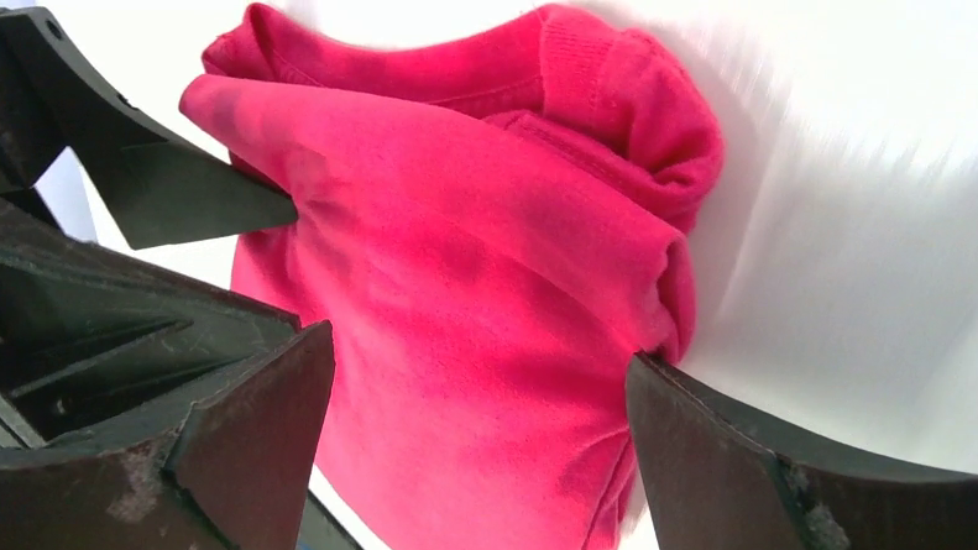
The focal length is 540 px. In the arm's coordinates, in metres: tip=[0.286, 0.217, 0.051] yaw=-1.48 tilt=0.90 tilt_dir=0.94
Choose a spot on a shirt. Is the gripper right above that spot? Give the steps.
Shirt: pixel (476, 298)
Spot straight below the gripper: (525, 335)
Error right in the image ~ -0.020 m
Error up in the image ~ 0.008 m
Image right, in the arm's axes = (cos(yaw), sin(yaw)) = (cos(-1.48), sin(-1.48)) = (0.091, -0.996)
Image up, in the arm's axes = (-sin(yaw), cos(yaw)) = (0.996, 0.091)
Move = error right * image right + error up * image up = -0.020 * (0.091, -0.996) + 0.008 * (0.996, 0.091) = (0.006, 0.021) m
New position = tip + move = (0.286, 0.217) + (0.006, 0.021) = (0.292, 0.238) m
Length of the move = sqrt(0.006**2 + 0.021**2) = 0.022 m
Lined up (within 0.02 m)? 0.022 >= 0.02, so no
